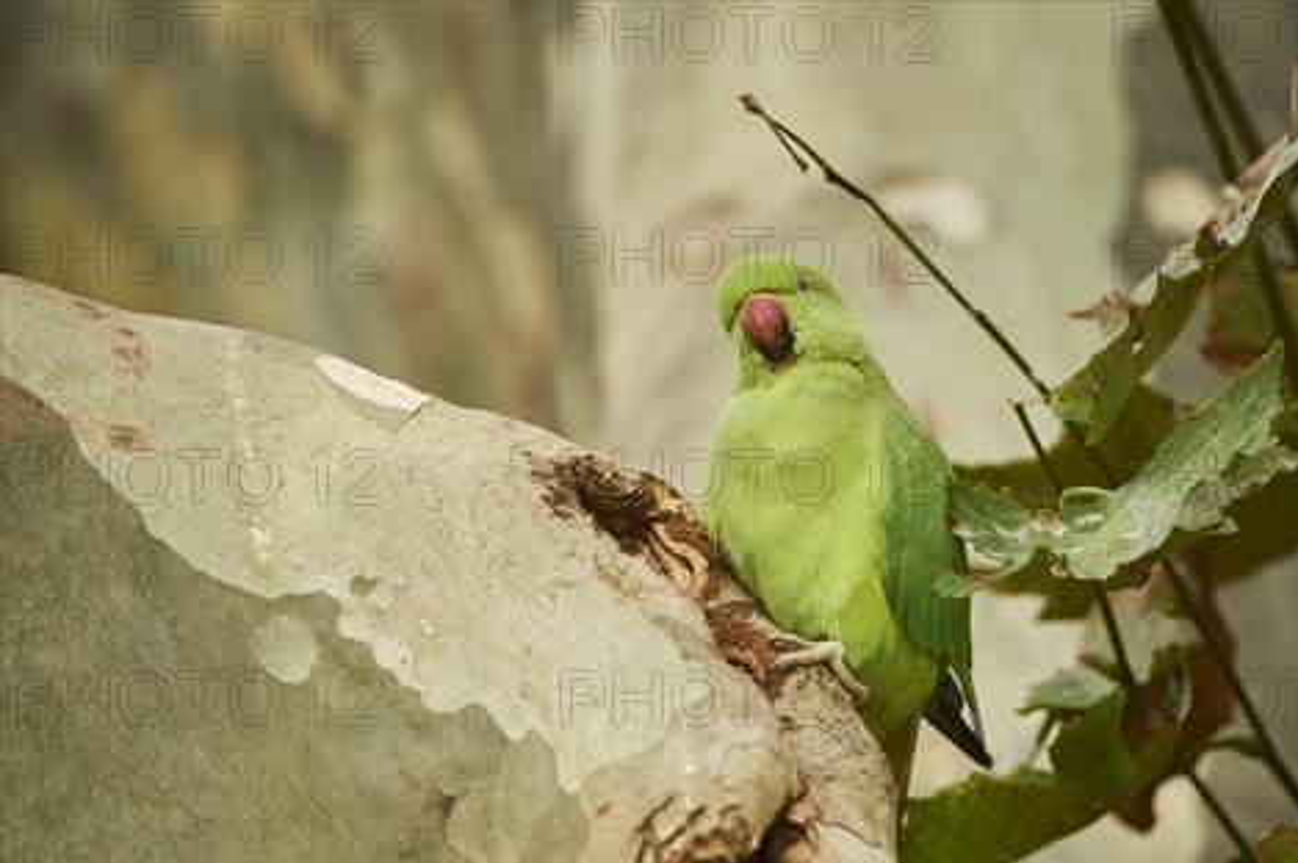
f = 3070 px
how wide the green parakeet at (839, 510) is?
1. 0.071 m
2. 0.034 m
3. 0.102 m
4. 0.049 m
1.
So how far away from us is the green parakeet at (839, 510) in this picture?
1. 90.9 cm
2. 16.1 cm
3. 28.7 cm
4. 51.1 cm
1.
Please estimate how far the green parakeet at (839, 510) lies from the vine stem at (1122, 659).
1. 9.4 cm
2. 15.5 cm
1.
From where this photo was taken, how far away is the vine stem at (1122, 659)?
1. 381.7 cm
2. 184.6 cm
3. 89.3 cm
3.
